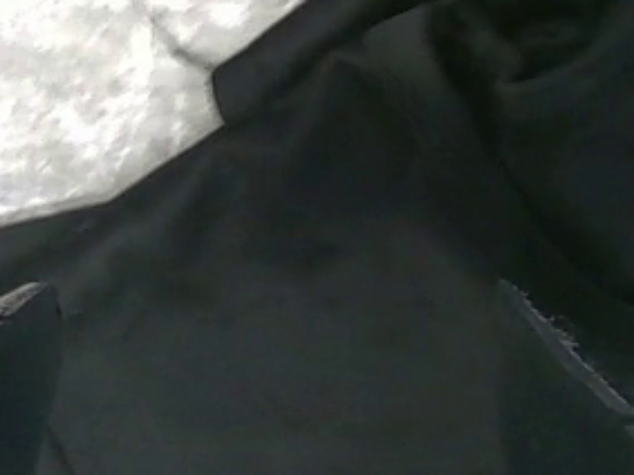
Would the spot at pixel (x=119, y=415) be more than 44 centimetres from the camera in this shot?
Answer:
No
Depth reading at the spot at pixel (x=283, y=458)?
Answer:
Around 21.3 centimetres
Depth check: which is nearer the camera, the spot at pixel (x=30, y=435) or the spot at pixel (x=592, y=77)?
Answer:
The spot at pixel (x=30, y=435)
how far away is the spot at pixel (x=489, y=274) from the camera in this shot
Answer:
Around 19.9 centimetres
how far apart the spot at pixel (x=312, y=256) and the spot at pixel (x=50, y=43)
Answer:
Around 8.2 centimetres
